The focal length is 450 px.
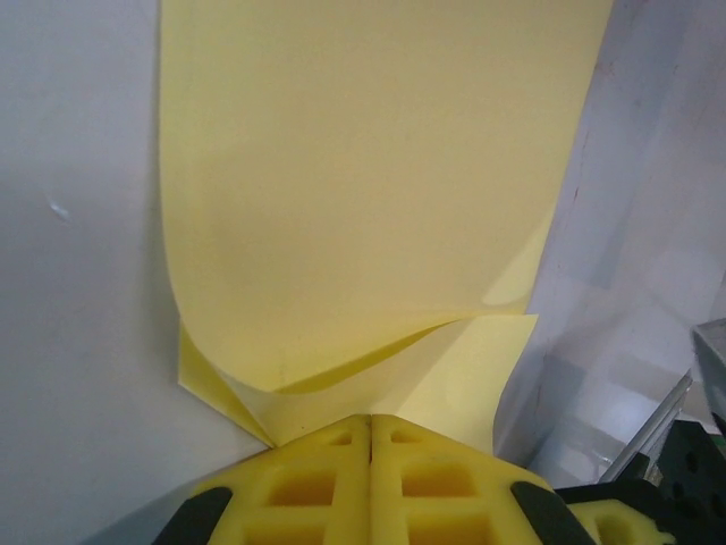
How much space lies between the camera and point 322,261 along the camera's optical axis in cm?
7.3

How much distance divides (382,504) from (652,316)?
27.7 centimetres

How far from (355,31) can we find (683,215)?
0.859 feet

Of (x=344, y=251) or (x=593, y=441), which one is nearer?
(x=344, y=251)

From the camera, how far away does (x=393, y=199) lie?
0.081 m

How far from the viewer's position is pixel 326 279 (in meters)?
0.074

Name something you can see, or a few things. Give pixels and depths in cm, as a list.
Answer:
- sheet (363,170): 7.4 cm

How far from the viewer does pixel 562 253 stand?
14.2 cm

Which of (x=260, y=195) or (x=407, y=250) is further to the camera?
(x=407, y=250)

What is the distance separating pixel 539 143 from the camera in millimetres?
112

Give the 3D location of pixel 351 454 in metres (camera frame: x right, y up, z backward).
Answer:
(-0.002, -0.030, -0.073)

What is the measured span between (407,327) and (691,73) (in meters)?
0.183

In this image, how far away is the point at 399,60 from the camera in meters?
0.072

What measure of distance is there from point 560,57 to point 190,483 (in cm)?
11.9

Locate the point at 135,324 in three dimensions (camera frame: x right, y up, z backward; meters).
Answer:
(-0.028, -0.006, -0.055)

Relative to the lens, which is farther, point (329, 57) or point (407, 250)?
point (407, 250)

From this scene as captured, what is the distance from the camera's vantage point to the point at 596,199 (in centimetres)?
15.0

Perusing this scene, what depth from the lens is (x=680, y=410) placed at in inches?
21.67
